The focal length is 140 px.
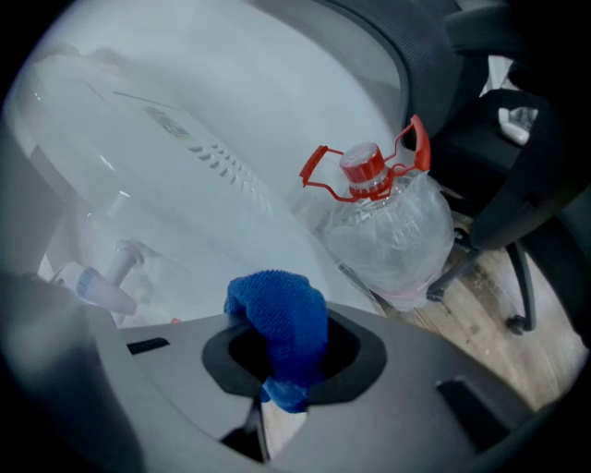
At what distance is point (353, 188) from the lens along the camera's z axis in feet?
0.658

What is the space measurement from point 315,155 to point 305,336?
253 millimetres

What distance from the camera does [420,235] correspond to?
6.24 inches

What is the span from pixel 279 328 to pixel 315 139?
0.353 m

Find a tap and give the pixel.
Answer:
(97,286)

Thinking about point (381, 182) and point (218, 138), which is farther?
point (218, 138)

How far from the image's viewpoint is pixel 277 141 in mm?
270

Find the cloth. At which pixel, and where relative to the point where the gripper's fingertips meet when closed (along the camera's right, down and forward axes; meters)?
[282,323], offset (-0.001, -0.009, -0.045)

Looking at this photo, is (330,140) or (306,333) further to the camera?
(330,140)

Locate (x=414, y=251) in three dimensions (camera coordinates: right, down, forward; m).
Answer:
(0.175, 0.027, 0.173)

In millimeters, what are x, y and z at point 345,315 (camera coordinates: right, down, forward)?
(30, 50, 77)

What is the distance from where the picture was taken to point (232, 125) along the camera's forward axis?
227mm

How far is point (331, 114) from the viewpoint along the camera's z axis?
0.264 meters

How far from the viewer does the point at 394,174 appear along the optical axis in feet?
0.563

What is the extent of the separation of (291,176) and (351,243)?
0.205 meters

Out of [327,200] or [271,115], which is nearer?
[271,115]

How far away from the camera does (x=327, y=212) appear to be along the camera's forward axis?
0.396m

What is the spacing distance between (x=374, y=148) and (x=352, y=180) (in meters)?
0.055

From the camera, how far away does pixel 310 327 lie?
63mm
